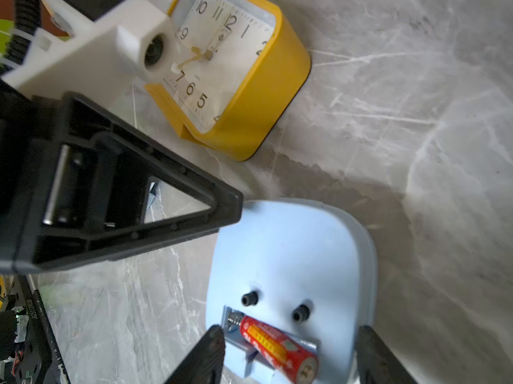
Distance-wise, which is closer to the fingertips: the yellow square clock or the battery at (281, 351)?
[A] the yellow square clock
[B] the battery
B
